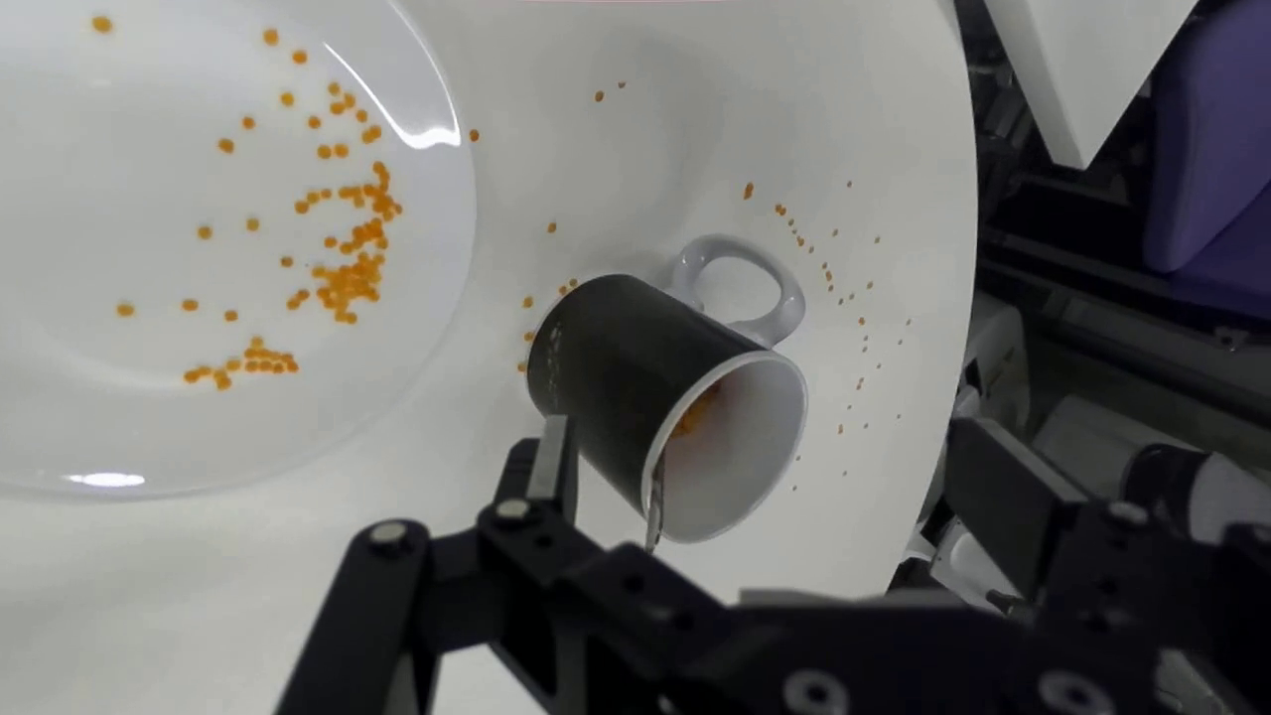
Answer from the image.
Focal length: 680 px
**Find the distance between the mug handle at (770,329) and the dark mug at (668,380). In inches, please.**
about 2.2 in

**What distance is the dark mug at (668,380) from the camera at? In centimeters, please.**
about 25.4 cm

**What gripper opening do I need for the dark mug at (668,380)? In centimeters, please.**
about 11.5 cm

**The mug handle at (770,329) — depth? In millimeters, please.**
about 281 mm

